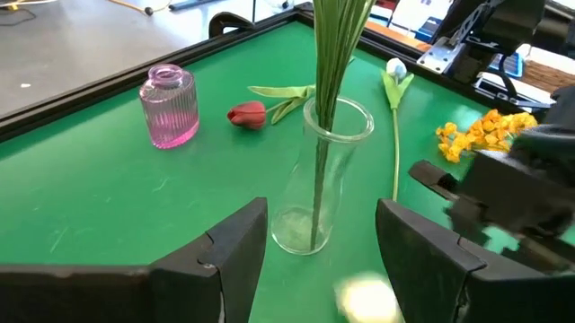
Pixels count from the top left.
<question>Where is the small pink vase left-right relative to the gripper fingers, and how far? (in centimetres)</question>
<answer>13.5 cm left.</answer>
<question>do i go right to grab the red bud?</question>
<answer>No.</answer>
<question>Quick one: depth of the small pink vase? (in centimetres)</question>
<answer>29.8 cm.</answer>
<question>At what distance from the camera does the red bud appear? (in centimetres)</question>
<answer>35.6 cm.</answer>
